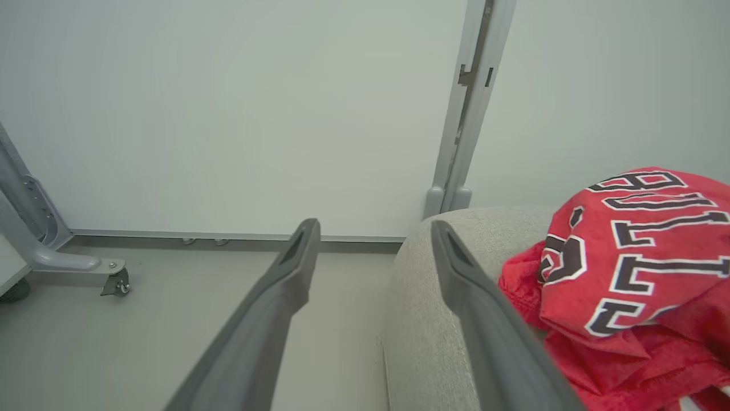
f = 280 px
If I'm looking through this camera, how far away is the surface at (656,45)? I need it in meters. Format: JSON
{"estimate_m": 0.507}
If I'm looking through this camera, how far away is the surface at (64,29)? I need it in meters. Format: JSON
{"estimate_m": 0.463}
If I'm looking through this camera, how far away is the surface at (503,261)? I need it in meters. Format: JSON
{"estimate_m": 0.300}
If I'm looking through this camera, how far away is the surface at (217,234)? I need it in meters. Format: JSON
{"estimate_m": 0.729}
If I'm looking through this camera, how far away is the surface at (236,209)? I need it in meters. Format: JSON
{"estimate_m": 0.687}
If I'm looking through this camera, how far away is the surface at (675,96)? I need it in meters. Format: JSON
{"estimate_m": 0.559}
